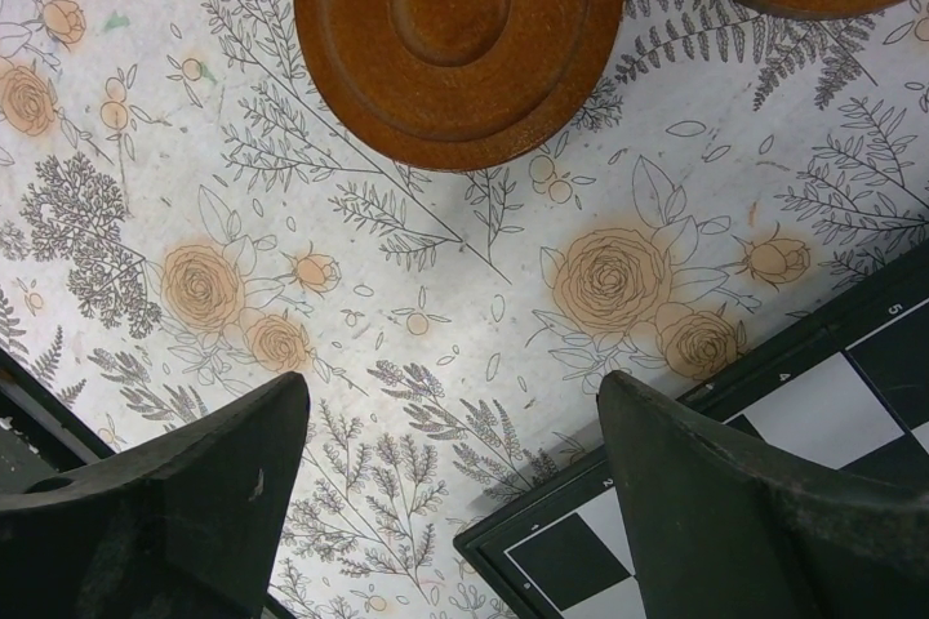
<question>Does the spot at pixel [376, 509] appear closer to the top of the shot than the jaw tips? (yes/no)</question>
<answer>No.</answer>
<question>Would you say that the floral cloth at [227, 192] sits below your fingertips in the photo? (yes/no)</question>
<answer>No.</answer>
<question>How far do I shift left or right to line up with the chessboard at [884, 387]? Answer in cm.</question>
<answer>14 centimetres right.</answer>
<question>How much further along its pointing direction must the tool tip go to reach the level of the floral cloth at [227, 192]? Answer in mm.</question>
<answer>102 millimetres.</answer>
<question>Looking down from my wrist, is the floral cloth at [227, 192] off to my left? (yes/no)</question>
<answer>Yes.</answer>
